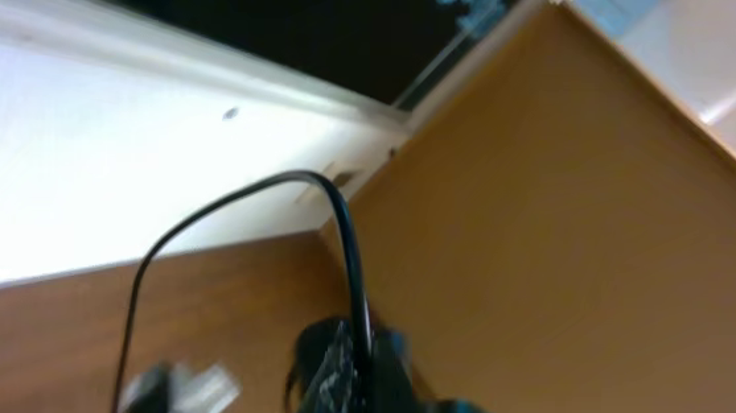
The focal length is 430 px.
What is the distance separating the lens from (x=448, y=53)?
0.95 m

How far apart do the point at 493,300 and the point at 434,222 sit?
226mm

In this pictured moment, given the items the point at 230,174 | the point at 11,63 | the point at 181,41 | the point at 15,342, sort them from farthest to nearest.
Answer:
the point at 230,174, the point at 15,342, the point at 181,41, the point at 11,63

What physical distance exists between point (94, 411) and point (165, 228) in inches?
10.74

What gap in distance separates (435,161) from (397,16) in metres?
0.39

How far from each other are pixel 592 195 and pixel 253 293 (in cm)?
71.4

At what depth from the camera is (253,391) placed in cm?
69.4

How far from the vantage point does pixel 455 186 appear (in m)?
1.01

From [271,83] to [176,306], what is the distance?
1.314 feet

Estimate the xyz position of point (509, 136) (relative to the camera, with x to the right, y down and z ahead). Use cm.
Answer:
(31.6, -15.7, 95.7)

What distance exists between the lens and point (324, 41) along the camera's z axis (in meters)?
0.67

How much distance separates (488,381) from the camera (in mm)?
979

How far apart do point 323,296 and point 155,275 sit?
38.7 centimetres

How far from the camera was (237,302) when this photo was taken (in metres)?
0.80

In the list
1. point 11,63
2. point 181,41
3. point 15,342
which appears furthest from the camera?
point 15,342

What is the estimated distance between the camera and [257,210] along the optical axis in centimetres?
84.0

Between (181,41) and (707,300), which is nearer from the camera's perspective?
(181,41)

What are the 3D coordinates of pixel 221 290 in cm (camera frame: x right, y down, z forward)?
(-27.1, 15.6, 79.3)

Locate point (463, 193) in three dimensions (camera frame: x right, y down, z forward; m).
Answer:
(0.223, -0.031, 1.006)

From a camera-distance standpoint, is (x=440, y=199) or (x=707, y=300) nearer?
(x=707, y=300)

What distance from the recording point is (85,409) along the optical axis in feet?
1.69

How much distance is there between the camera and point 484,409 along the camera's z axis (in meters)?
0.97

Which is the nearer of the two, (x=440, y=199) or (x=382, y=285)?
(x=440, y=199)
